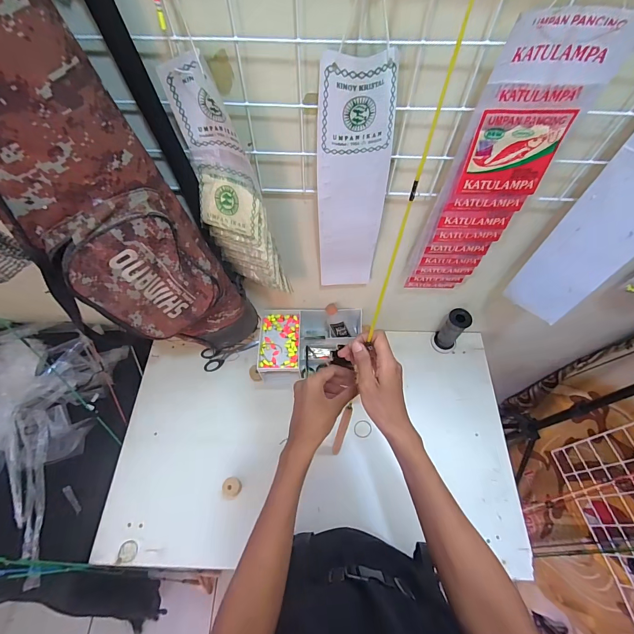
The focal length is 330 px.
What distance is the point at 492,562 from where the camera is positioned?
0.358 meters

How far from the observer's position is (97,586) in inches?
29.92

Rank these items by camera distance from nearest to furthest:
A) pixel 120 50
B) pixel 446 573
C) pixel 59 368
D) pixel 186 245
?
pixel 120 50 < pixel 446 573 < pixel 186 245 < pixel 59 368

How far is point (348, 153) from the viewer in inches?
15.63

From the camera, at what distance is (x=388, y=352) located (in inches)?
17.31

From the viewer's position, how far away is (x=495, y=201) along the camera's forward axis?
0.443 metres

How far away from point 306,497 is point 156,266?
508 mm

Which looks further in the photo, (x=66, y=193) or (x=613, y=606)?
(x=613, y=606)

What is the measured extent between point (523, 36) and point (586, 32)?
2.24 inches

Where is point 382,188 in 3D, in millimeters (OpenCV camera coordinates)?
(89, -174, 453)

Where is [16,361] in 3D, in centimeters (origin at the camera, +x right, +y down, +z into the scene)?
(-65.5, 9.6, 72.9)

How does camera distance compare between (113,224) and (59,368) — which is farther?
(59,368)

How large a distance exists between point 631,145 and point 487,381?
51.4 cm

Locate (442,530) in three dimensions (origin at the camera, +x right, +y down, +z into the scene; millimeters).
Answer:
(143, 243, 382)

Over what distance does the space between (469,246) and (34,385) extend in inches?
36.39

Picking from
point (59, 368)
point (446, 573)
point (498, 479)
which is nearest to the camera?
point (446, 573)

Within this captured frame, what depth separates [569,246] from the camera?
0.490 m

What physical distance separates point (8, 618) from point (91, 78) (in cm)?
159.6

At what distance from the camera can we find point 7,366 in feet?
2.354

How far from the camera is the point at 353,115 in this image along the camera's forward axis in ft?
1.168

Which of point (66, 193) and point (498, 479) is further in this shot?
point (498, 479)

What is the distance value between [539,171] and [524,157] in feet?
0.098

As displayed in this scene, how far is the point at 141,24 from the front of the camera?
0.315m
